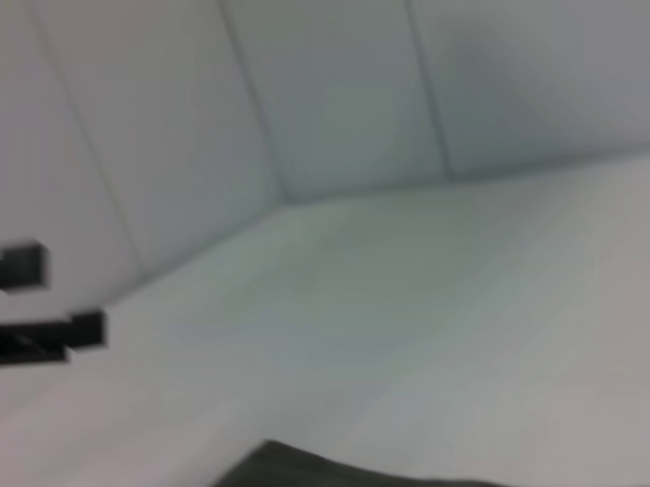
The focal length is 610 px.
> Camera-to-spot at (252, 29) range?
~1.160 m.
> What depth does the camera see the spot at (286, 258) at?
~0.864 m.
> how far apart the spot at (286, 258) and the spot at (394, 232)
~0.156 m.
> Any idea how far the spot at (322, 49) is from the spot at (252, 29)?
~0.162 m.
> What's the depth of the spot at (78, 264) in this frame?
~0.954 m.
